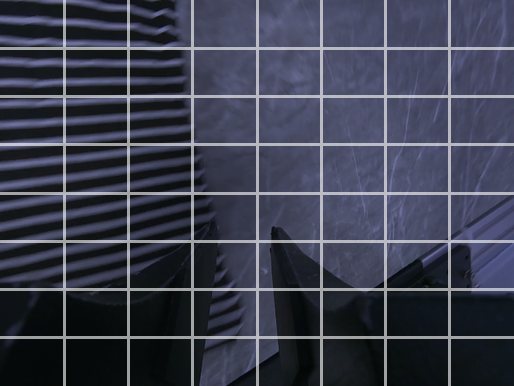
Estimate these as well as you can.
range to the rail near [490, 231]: 41.9 centimetres
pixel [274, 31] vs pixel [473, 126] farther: pixel [473, 126]
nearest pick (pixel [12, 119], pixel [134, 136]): pixel [12, 119]
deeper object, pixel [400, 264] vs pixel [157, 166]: pixel [400, 264]
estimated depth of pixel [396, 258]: 32.2 centimetres
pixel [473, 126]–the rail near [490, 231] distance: 15.2 centimetres
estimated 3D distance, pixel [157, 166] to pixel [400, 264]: 26.7 centimetres
